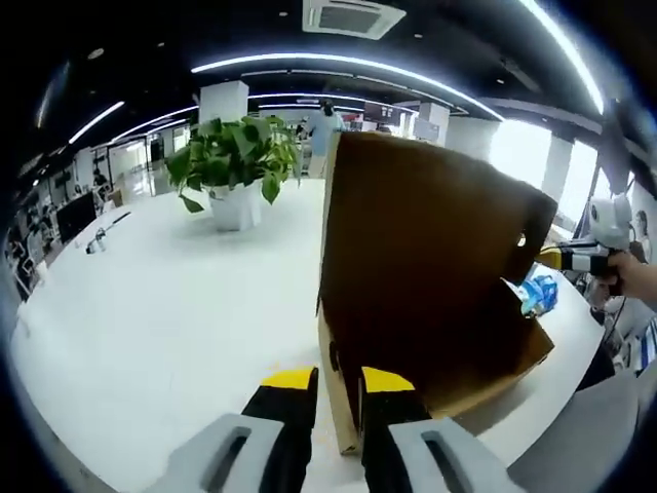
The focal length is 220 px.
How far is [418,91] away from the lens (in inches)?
145.43

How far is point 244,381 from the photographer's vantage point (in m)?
0.215

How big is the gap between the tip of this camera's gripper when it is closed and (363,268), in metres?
0.105

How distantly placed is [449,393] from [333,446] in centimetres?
15.4

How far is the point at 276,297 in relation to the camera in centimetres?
33.9

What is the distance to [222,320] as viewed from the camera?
284mm

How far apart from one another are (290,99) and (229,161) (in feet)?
20.987

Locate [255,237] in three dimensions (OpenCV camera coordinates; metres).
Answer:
(-0.200, -0.070, 0.491)

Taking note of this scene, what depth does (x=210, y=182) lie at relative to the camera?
0.376m

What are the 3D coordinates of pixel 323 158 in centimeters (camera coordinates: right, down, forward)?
(-18.7, -139.2, 253.3)

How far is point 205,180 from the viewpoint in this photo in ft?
1.198

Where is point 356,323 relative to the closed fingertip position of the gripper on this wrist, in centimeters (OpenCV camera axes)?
(2.5, 1.7, 13.1)

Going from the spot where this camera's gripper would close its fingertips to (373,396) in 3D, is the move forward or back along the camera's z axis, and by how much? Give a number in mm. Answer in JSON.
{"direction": "back", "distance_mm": 47}

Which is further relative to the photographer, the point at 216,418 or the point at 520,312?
the point at 520,312

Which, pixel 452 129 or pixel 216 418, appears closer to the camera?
pixel 216 418

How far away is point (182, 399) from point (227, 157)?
1.389 ft

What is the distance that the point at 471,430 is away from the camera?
0.548ft

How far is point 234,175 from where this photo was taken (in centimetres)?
39.4

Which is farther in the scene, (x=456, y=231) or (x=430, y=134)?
(x=430, y=134)

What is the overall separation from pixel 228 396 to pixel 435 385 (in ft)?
0.827

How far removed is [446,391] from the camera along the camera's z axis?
0.216 metres

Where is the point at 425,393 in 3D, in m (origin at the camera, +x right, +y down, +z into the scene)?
(0.106, 0.154, 0.216)

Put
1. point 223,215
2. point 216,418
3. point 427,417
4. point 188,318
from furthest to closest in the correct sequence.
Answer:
1. point 223,215
2. point 188,318
3. point 216,418
4. point 427,417

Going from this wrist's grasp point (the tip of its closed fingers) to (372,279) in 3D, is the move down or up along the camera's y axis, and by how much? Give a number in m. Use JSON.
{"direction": "up", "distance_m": 0.037}

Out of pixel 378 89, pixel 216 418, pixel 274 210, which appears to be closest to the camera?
pixel 216 418

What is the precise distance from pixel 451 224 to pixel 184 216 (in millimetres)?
759

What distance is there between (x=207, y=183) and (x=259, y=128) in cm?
15.8
